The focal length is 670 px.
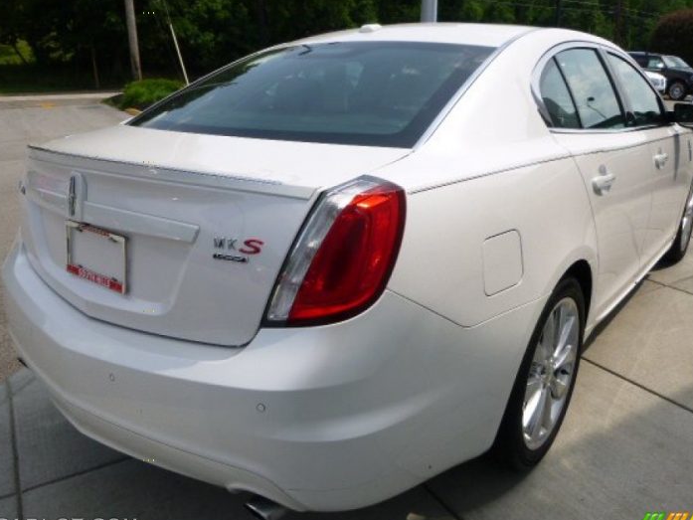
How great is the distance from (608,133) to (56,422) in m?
2.70

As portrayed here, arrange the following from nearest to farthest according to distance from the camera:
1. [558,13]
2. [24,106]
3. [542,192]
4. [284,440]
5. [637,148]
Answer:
[284,440] < [542,192] < [637,148] < [24,106] < [558,13]

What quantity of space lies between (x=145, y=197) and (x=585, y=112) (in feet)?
6.39

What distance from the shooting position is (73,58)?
3529 centimetres

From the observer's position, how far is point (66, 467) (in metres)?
2.53

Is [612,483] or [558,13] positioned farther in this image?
[558,13]

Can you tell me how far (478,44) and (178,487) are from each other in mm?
2009

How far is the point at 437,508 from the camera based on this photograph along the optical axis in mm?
2314

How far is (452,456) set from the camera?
1965 mm

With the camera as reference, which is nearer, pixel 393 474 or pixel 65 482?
pixel 393 474

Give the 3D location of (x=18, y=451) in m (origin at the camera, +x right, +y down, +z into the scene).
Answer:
(-1.30, 0.76, 2.64)

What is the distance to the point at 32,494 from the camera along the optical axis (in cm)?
239

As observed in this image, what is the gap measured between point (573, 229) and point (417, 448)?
1.05m

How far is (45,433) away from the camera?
276 centimetres

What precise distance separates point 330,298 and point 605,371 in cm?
214

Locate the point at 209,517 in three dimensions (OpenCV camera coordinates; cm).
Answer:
(-47, 89, 229)

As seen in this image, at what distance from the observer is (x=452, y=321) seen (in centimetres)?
181

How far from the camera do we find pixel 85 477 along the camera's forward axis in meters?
2.48

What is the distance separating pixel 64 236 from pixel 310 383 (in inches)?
41.4

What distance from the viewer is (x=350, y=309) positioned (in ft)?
5.38

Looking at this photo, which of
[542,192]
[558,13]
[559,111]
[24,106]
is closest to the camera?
[542,192]

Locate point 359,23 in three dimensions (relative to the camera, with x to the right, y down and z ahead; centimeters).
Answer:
(78, -1433, 4045)
